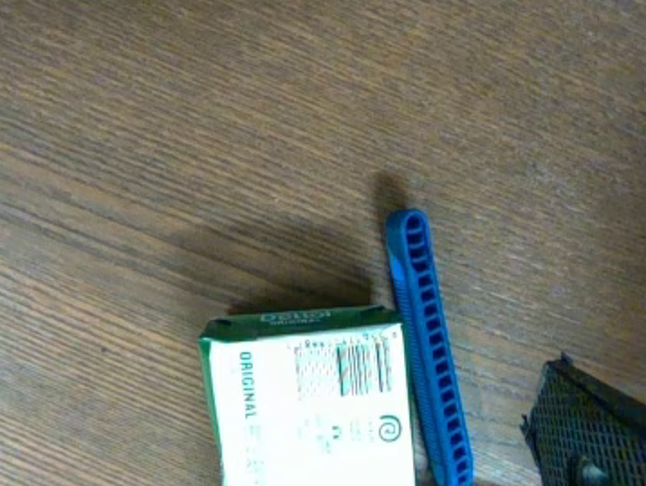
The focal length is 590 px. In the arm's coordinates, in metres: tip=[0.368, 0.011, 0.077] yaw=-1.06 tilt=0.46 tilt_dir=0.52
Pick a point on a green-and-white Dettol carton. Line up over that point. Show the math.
Green-and-white Dettol carton: at (307, 387)
Where the gripper would land: (252, 297)
Error right in the image ≈ 0.015 m
Error up in the image ≈ -0.018 m
Image right, in the arm's axes = (cos(yaw), sin(yaw)) = (cos(-1.06), sin(-1.06)) = (0.489, -0.872)
Image up, in the arm's axes = (-sin(yaw), cos(yaw)) = (0.872, 0.489)
Move = error right × image right + error up × image up = 0.015 × (0.489, -0.872) + (-0.018) × (0.872, 0.489) = (-0.008, -0.022) m
Target = tip + move = (0.368, 0.011) + (-0.008, -0.022) = (0.360, -0.011) m
Distance to move = √((-0.008)² + (-0.022)²) = 0.023 m
Lined up already (within 0.02 m)? 0.023 ≥ 0.02, so no
